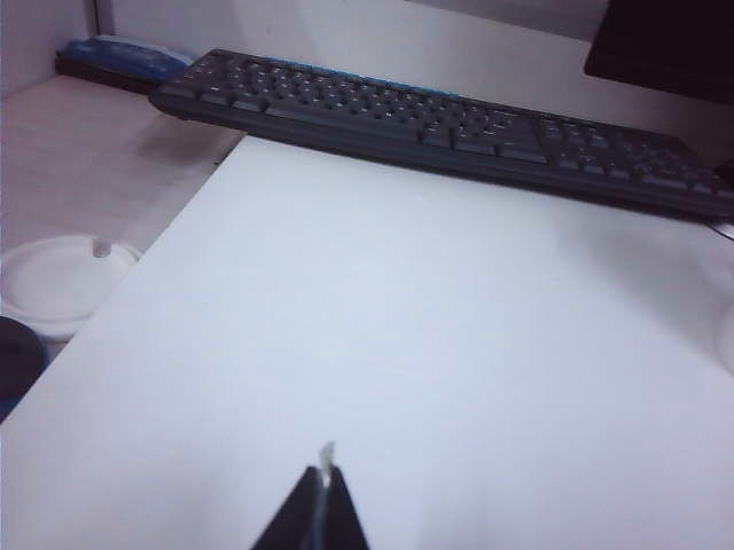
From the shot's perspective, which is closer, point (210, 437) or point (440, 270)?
point (210, 437)

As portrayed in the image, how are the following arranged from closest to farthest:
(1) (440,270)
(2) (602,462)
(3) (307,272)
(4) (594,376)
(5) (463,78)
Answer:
(2) (602,462), (4) (594,376), (3) (307,272), (1) (440,270), (5) (463,78)

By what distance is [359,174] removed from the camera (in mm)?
372

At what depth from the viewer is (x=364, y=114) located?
0.402m

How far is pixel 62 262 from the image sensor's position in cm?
31.7

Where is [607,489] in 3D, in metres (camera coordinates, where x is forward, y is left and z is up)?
(0.199, -0.087, -0.081)

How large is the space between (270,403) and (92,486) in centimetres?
6.3

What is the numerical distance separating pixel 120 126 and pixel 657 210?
1.528 ft

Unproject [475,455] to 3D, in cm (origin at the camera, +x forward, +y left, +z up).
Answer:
(20.0, -3.8, -6.9)

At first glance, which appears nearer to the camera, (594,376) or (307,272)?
(594,376)

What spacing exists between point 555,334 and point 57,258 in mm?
294

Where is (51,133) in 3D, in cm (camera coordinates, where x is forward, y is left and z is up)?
(44.4, 27.6, 12.1)

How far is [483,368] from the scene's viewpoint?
23.9 cm

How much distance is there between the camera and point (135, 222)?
36.8 centimetres

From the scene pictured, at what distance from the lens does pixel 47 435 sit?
17.7cm

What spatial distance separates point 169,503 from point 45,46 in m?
0.526

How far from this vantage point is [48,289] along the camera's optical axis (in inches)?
11.79

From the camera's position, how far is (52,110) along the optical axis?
47.8 centimetres

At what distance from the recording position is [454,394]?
0.223 m

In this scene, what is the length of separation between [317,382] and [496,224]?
0.188 metres

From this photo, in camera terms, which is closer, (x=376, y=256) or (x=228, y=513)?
(x=228, y=513)

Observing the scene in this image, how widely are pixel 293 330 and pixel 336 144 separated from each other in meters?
0.190

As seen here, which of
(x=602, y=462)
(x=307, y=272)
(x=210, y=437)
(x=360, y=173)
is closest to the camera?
(x=210, y=437)
